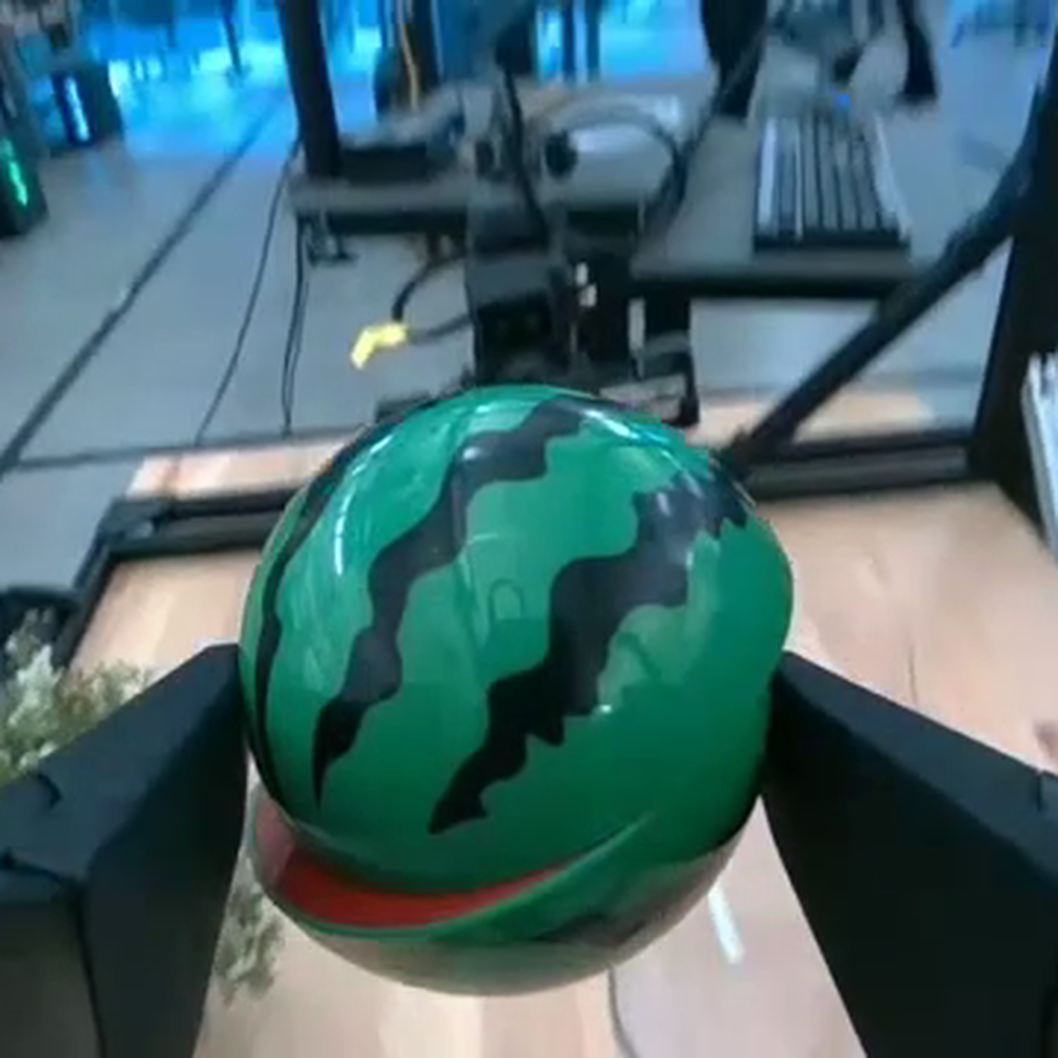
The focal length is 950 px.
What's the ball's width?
Roughly 5.3 cm.
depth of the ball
Roughly 8.5 cm.
